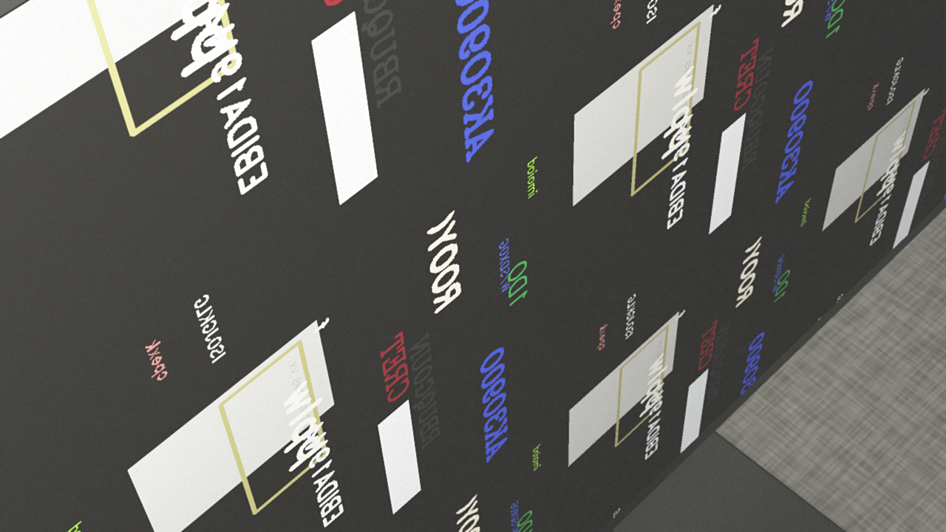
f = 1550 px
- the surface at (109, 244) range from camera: 269 millimeters
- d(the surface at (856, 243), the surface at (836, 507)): 132 millimeters
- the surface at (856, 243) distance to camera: 592 millimeters
